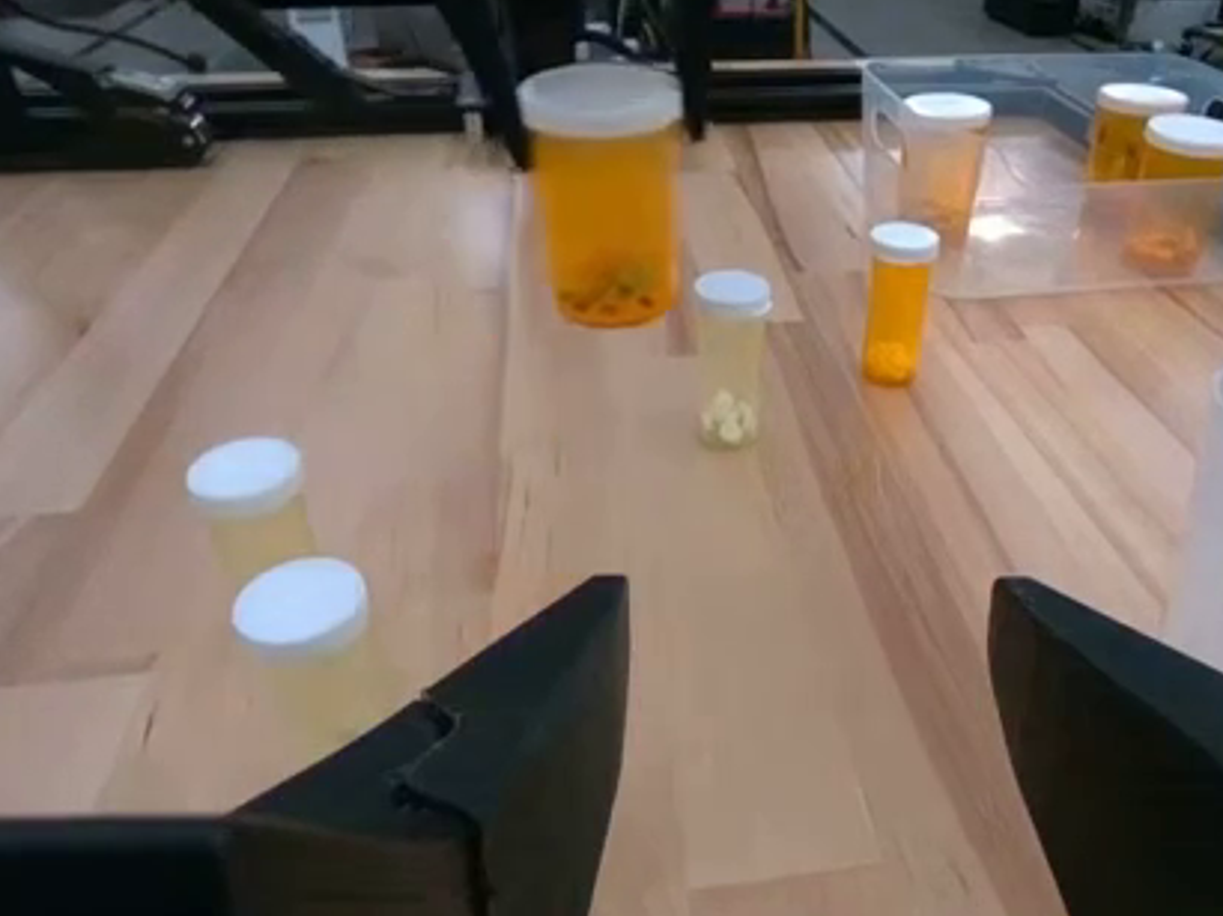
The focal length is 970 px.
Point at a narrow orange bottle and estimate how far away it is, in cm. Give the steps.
Location: (893, 302)
Endpoints: (895, 386), (904, 223)
Size in pixels = √((904 − 895)² + (386 − 223)²) = 163 px
Physical size ≈ 6.8 cm
Distance = focal length × physical size / size in pixels = 970 × 6.8 / 163 = 40.5 cm
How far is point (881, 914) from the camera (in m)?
0.22
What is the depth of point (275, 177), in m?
0.60
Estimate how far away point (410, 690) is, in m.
0.27
